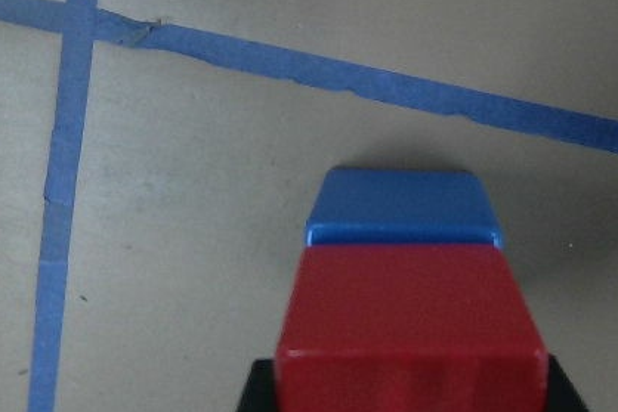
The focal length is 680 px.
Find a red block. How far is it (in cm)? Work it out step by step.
Location: (411, 359)
Opposite edges: (277, 372), (546, 372)
Span in pixels = 546 − 277 = 269 px
Real span ≈ 5.3 cm
Distance from the camera = focal length × real span ÷ span in pixels = 680 × 5.3 ÷ 269 = 13.4 cm
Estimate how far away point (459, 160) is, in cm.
21.5
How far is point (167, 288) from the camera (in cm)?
23.5
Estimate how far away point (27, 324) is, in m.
0.24
